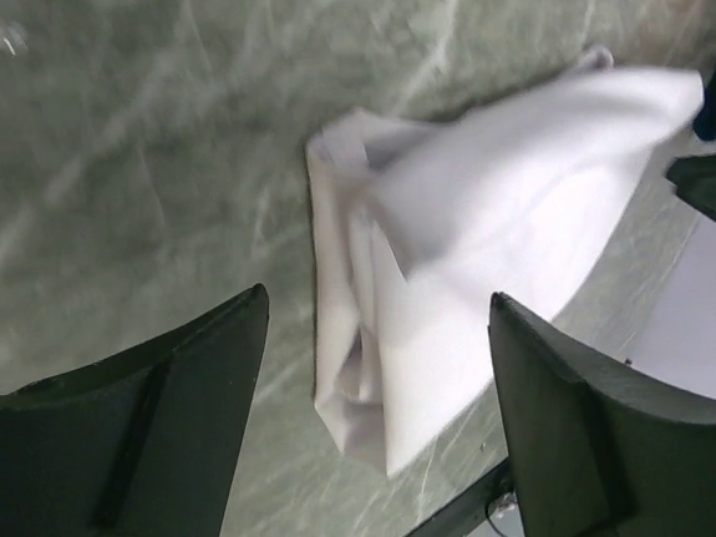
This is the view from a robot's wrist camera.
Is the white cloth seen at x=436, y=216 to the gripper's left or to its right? Right
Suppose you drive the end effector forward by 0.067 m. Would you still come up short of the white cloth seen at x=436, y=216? No
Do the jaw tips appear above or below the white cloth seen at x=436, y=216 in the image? Below
